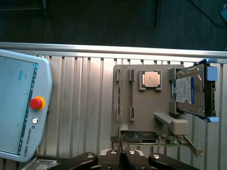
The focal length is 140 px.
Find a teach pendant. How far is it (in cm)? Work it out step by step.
Position in the image: (21, 106)
Endpoints: (26, 54), (26, 162)
Apparent span = 162 - 54 = 108 px
Actual span ≈ 29.5 cm
Distance = focal length × actual span / apparent span = 140 × 29.5 / 108 = 38.2 cm
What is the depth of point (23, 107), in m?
0.386
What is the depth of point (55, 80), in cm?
42.0
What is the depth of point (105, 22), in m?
1.289
